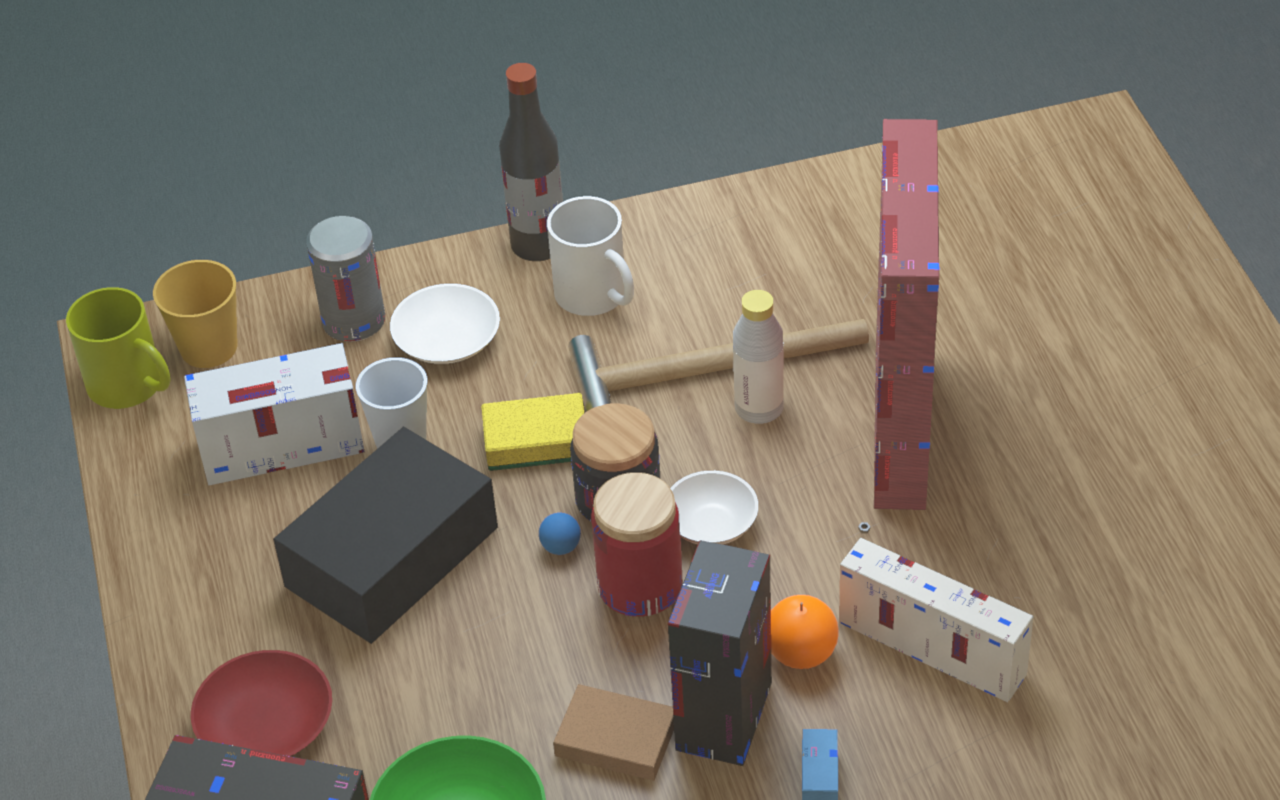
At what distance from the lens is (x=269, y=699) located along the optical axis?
7.313 feet

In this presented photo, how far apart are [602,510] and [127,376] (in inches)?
21.88

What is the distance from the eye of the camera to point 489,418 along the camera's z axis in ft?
7.94

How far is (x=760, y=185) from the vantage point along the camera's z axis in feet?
8.81

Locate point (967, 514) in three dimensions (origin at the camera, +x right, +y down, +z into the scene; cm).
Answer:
(31.1, 10.9, 234.8)

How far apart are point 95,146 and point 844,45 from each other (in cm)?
124.4

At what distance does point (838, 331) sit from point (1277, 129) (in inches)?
66.39

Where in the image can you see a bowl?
(444, 323)

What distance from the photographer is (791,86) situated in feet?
13.30

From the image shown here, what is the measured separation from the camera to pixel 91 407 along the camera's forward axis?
2499 millimetres

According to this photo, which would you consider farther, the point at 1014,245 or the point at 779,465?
the point at 1014,245

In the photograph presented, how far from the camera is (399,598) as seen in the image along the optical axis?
227.5 cm

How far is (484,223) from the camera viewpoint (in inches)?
151.82

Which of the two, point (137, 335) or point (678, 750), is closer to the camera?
point (678, 750)

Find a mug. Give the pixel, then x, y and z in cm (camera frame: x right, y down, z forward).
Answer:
[116,348], at (-51.6, -5.1, 243.7)

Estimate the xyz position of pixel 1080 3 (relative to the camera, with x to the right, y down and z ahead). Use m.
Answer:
(0.743, -0.669, 4.169)

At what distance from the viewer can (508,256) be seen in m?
2.62

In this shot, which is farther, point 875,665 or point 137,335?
point 137,335

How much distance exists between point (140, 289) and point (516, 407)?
59.64 inches
